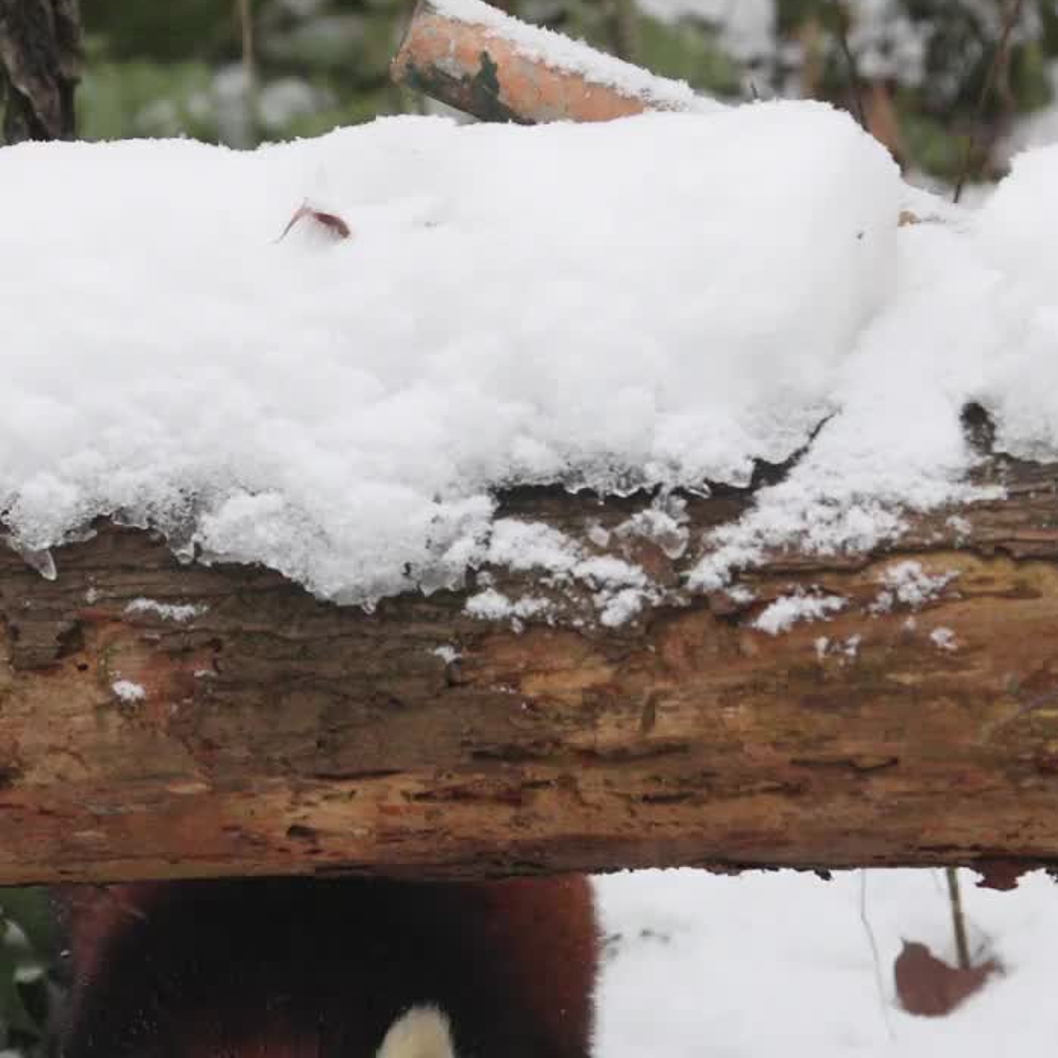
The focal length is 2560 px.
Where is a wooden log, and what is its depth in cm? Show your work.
Location: (523, 68)
Edge pixels: (399, 44), (714, 106)
Size in pixels = sqrt((714 - 399)**2 + (106 - 44)**2) = 321 px
Real size ~ 18.0 cm
Distance = focal length * real size / size in pixels = 2560 * 18.0 / 321 = 143.6 cm
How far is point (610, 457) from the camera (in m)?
1.167
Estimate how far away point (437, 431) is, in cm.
117.3
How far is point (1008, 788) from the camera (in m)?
1.167
